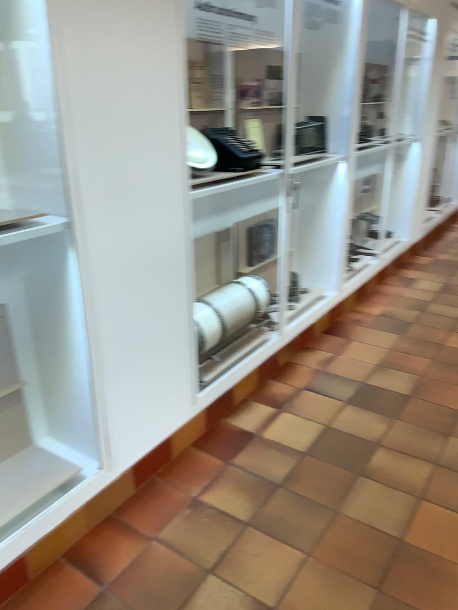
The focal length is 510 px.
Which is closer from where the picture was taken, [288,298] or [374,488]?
[374,488]

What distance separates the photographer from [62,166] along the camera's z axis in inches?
63.1

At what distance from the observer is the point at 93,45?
154 cm

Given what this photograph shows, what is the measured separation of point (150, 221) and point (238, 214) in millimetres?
1137

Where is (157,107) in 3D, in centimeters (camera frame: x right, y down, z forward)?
(-25, -68, 179)

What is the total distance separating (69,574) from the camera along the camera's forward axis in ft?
5.64

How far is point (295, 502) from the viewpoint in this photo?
201 cm

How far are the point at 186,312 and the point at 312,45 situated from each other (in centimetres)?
208

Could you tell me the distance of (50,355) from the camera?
1.95 meters

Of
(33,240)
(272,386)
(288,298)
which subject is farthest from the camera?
(288,298)

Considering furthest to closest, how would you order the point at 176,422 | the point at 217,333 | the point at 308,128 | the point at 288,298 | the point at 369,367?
the point at 288,298 > the point at 308,128 > the point at 369,367 > the point at 217,333 > the point at 176,422

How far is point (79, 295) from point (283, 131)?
191 centimetres

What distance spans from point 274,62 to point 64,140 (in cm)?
216

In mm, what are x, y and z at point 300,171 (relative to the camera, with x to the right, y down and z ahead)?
(487, -851, 3398)

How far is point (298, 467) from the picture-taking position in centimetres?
221

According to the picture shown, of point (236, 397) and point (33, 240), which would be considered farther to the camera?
point (236, 397)

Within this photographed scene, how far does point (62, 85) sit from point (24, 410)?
4.05 feet

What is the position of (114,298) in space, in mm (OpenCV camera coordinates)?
(-408, -2, 1824)

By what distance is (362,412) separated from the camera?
8.52 ft

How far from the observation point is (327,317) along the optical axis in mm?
3695

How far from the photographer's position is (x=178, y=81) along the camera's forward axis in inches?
71.5

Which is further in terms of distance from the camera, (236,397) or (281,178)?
(281,178)

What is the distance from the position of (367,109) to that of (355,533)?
258 cm
